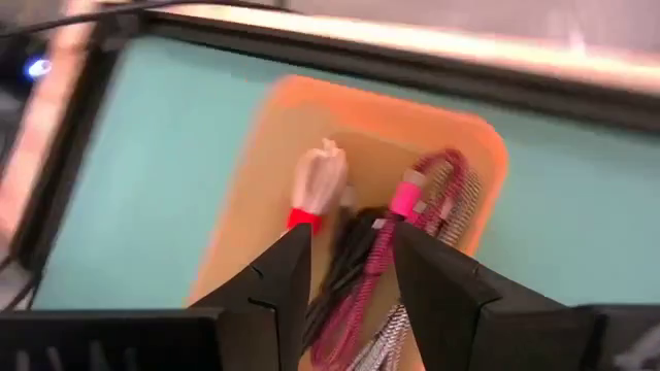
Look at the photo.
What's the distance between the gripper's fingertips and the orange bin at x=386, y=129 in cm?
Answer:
approximately 10.5 centimeters
